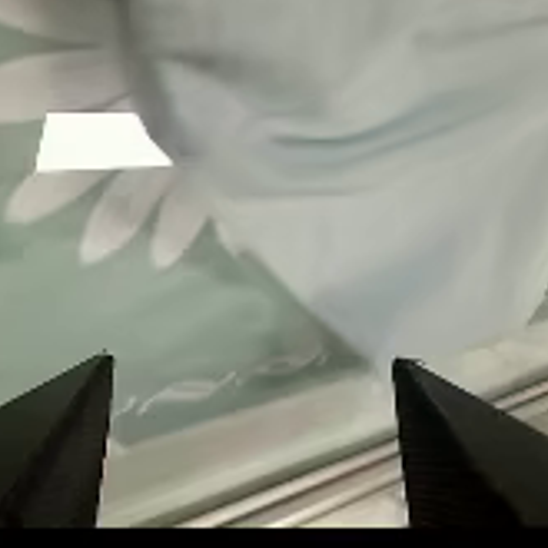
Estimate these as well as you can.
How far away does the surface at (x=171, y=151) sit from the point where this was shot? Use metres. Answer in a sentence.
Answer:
Relative to the camera, the surface at (x=171, y=151) sits at a depth of 0.178 m.
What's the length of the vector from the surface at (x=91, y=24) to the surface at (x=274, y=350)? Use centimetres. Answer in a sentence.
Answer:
The estimated distance from the surface at (x=274, y=350) to the surface at (x=91, y=24) is 13.8 cm.
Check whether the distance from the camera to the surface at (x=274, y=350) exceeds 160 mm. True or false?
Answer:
true
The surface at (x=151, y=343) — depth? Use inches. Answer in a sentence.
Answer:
Measured from the camera, the surface at (x=151, y=343) is 8.7 in away.
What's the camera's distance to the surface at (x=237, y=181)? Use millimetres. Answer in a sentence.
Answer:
Looking through the camera, the surface at (x=237, y=181) is about 195 mm away.
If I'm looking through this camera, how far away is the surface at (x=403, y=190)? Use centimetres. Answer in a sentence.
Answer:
Relative to the camera, the surface at (x=403, y=190) sits at a depth of 23.9 cm.
